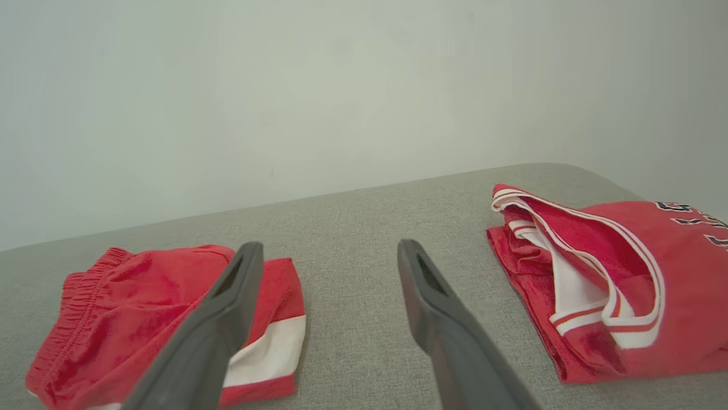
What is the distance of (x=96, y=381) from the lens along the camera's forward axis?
0.161 meters

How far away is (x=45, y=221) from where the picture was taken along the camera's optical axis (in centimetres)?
66.2

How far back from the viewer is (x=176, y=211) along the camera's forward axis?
66.7cm

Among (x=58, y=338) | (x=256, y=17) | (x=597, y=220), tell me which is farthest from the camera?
(x=256, y=17)

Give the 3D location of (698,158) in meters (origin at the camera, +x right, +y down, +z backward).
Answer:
(0.644, -0.090, -0.669)

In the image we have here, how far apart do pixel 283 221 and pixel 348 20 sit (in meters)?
0.350

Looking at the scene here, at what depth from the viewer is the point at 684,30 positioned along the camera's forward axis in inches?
22.94

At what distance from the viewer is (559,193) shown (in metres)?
0.403

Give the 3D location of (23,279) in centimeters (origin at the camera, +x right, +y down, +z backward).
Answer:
(-42.5, 9.0, -37.3)

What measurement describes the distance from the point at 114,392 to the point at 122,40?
1.973 ft

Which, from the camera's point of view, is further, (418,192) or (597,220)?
(418,192)

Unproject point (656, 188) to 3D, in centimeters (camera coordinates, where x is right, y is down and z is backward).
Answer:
(58.0, -3.2, -69.0)

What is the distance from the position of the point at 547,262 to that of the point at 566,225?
40mm

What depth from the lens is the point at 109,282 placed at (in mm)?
197

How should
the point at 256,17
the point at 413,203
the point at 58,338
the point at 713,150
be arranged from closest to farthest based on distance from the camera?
the point at 58,338 → the point at 413,203 → the point at 256,17 → the point at 713,150

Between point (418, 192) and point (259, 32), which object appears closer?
point (418, 192)

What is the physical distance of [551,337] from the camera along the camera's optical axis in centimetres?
21.2

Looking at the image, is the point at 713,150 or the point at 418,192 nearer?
the point at 418,192

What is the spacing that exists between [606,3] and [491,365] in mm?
704

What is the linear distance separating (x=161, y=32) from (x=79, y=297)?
52.0cm

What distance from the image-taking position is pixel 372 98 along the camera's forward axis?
1.983 feet

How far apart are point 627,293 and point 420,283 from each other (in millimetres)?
193

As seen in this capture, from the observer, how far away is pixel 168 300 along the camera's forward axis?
0.196 m
